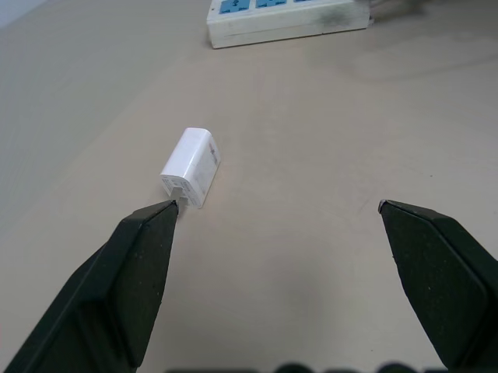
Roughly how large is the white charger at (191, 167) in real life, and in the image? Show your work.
Actual size ~ 4.8 cm
Edges: (179, 193), (209, 132)
Size in pixels = sqrt((209 - 179)**2 + (193 - 132)**2) = 68 px
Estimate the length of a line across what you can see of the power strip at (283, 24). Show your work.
Actual size ~ 17.1 cm
Edges: (207, 24), (368, 24)
Size in pixels = 368 - 207 = 161 px
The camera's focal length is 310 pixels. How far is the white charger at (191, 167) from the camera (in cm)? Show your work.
Depth = focal length * actual size / size in pixels = 310 * 4.8 / 68 = 21.9 cm
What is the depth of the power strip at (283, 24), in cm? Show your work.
Depth = focal length * actual size / size in pixels = 310 * 17.1 / 161 = 32.9 cm
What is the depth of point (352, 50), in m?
0.30
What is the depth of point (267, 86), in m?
0.29
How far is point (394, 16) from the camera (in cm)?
32.4
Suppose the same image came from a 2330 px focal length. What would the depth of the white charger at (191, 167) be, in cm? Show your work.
Depth = focal length * actual size / size in pixels = 2330 * 4.8 / 68 = 164.5 cm
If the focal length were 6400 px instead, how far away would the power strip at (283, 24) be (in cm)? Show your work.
Depth = focal length * actual size / size in pixels = 6400 * 17.1 / 161 = 679.8 cm
